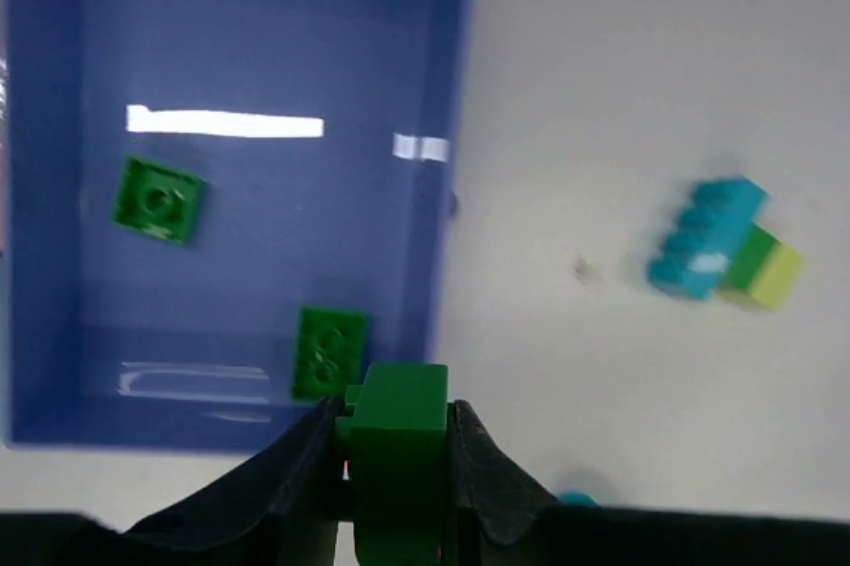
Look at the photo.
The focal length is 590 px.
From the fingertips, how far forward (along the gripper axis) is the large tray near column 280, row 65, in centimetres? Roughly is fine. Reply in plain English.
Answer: Along the gripper's pointing direction, the large tray near column 280, row 65 lies ahead of the fingertips by 20 centimetres.
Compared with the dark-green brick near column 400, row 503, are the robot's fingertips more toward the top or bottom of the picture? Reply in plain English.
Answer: The robot's fingertips are closer to the top edge than the dark-green brick near column 400, row 503.
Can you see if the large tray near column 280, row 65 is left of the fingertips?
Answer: yep
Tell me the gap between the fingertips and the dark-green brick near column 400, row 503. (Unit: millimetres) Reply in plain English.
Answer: From the fingertips, the distance to the dark-green brick near column 400, row 503 comes to 32 millimetres.
